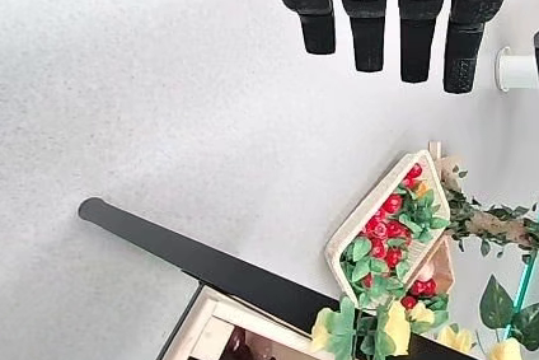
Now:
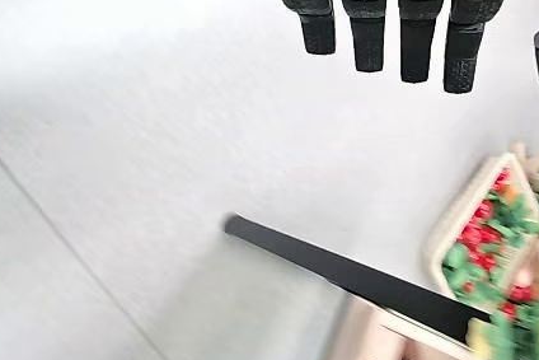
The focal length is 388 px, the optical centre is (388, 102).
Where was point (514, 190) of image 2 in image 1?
[425, 186]
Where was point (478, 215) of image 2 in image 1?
[387, 210]
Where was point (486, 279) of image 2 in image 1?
[387, 273]
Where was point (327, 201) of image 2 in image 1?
[215, 188]
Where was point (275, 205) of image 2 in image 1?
[148, 189]
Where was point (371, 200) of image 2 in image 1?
[269, 189]
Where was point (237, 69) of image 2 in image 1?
[109, 32]
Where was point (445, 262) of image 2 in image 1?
[345, 256]
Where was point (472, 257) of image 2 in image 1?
[374, 251]
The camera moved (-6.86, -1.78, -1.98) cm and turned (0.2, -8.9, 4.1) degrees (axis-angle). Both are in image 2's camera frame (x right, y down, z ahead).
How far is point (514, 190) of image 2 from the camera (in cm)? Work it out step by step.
Same point in image 1: (425, 186)
Lens distortion: small
Without the rotation = (425, 186) rotated by (-0.2, 8.9, -4.1) degrees = (493, 185)
Disparity in x = 493 - 514 = -21 px
Pixels from centre = 493 - 388 = 105 px
Depth = (focal length * move right - pixels from centre * move ahead) / disparity = (388 * (-6.86) - 105 * (-1.98)) / (-21) = (-2661.68 - (-207.9)) / (-21) = -2453.78 / (-21) = 116.8 cm
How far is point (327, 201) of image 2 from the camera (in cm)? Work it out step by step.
Same point in image 1: (215, 188)
Lens distortion: small
Without the rotation = (215, 188) rotated by (-0.2, 8.9, -4.1) degrees = (289, 194)
Disparity in x = 289 - 327 = -38 px
Pixels from centre = 289 - 388 = -99 px
Depth = (focal length * move right - pixels from centre * move ahead) / disparity = (388 * (-6.86) - (-99) * (-1.98)) / (-38) = (-2661.68 - 196.02) / (-38) = -2857.7 / (-38) = 75.2 cm
